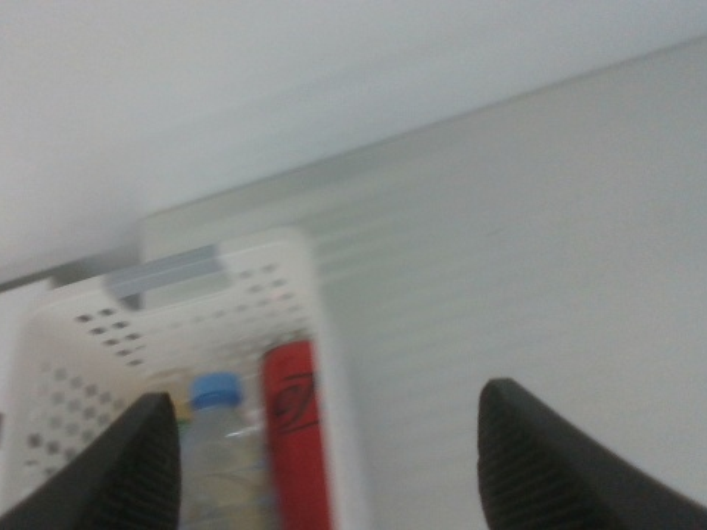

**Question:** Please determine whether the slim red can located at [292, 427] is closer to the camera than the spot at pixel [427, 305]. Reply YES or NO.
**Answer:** YES

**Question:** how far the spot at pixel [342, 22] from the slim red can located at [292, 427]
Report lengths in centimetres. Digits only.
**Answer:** 27.4

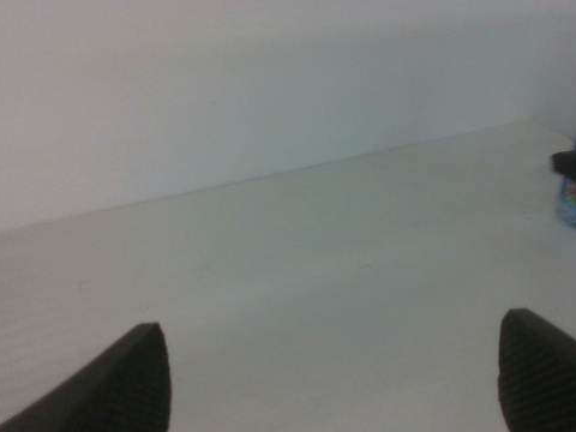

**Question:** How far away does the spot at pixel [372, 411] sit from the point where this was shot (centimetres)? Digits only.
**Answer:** 42.4

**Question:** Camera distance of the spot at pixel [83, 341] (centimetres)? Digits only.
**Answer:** 49.6

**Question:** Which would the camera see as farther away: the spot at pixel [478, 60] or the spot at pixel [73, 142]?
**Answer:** spot at pixel [478, 60]

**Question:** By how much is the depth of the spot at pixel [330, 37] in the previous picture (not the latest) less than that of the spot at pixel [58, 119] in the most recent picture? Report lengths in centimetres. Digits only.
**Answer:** 10.3

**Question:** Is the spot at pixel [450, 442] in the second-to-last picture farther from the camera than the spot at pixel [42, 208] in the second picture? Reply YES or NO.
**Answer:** NO

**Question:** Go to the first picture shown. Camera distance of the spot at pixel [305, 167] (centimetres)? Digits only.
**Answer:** 58.7

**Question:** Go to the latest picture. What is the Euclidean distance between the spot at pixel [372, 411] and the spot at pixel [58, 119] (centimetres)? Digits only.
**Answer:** 41.7

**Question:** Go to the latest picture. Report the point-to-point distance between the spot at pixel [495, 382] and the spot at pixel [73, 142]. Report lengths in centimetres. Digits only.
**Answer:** 47.4

